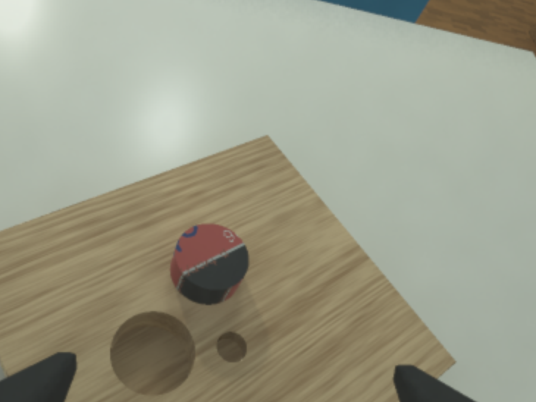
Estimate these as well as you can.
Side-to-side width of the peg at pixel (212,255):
3 centimeters
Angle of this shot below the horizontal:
50 degrees
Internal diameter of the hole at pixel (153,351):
3 centimeters
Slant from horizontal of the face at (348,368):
0 degrees
